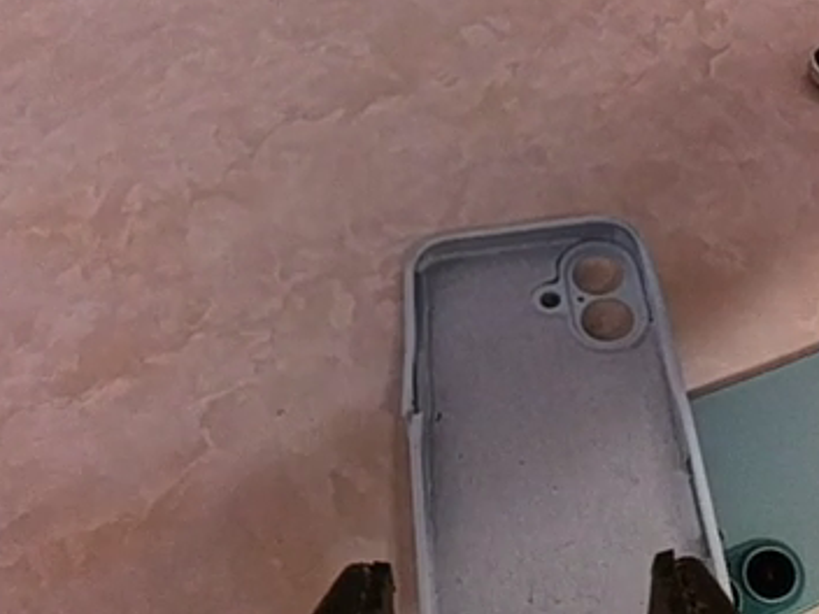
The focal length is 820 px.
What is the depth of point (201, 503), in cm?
20.5
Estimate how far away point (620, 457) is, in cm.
22.2
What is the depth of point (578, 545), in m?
0.205
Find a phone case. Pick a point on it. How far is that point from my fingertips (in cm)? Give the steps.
Where the fingertips would meet: pixel (522, 594), depth ≈ 9.4 cm
Phone case: pixel (559, 475), depth ≈ 21.9 cm
Ahead = object depth − fingertip depth = 21.9 − 9.4 = 12.5 cm
Right of the fingertips ≈ 1.2 cm
Down from the fingertips ≈ 2.9 cm
Straight-line distance = √(ahead² + right² + down²) = √(12.5² + 1.2² + 2.9²) = 12.9 cm
